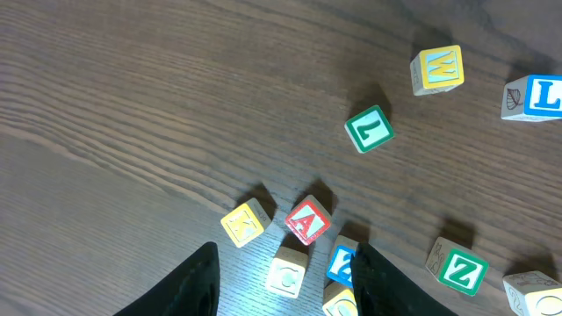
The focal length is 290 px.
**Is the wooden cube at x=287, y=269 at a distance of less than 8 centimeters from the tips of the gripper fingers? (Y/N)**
N

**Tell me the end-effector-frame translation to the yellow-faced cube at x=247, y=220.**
3.1 centimeters to the left, 8.7 centimeters down and 12.9 centimeters forward

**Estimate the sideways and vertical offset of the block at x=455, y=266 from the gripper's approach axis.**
13.6 centimeters to the right and 10.1 centimeters down

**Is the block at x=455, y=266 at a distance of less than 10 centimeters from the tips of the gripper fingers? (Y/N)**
N

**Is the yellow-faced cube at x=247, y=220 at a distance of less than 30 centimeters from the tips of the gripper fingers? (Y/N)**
Y

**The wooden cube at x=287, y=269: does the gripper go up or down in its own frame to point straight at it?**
down

